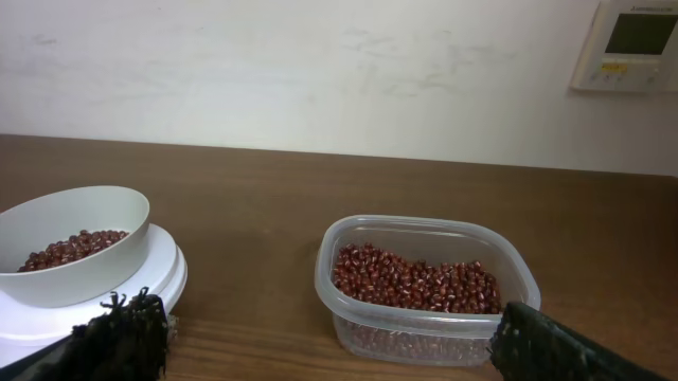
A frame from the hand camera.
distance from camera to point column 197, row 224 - 0.422 m
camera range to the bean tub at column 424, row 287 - 0.288 m
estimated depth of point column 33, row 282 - 0.230 m
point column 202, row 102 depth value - 0.601 m
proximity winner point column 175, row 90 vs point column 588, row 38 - point column 588, row 38
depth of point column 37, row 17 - 0.555 m
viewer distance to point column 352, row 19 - 0.522 m
